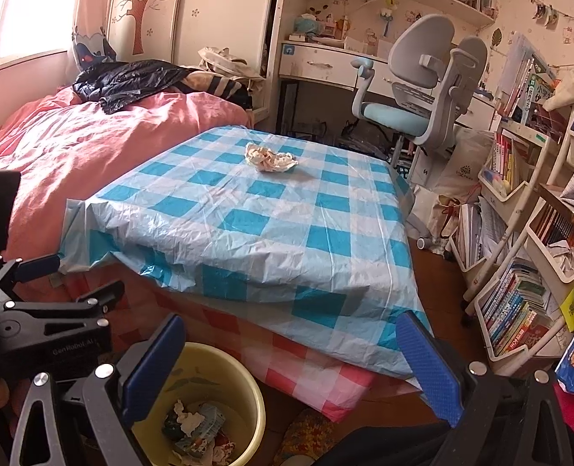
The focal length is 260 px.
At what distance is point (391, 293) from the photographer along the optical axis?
0.261 meters

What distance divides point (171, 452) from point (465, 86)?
1.257 meters

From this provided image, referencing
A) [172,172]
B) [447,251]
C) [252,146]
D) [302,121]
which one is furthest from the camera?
[302,121]

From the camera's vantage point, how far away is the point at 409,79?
706mm

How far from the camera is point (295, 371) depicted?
1.209 feet

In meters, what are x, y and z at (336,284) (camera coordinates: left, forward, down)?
(-0.052, 0.268, 0.054)

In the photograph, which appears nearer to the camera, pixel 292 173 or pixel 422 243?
pixel 292 173

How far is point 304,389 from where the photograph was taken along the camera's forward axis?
361mm

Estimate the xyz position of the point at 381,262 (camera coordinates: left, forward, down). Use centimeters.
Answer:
(-11.1, 29.1, 3.4)

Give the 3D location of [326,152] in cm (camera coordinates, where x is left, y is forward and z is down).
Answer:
(-9.8, 62.9, -20.3)

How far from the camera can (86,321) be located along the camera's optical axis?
10.8 centimetres

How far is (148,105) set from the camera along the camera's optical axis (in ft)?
2.262

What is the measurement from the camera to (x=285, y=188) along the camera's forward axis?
1.424 ft

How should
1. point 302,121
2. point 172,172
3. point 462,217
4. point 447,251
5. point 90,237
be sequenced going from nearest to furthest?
point 90,237, point 172,172, point 462,217, point 447,251, point 302,121

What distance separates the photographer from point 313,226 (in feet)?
1.129

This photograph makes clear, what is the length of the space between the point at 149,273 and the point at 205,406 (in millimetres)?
317

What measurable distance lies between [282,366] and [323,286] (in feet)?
0.648

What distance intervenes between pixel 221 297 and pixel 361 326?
0.555 feet

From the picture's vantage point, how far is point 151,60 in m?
0.930

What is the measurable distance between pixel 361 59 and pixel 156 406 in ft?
3.850

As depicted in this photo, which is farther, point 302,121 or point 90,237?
point 302,121

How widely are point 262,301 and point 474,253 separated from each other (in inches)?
35.50

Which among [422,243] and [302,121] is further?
[302,121]
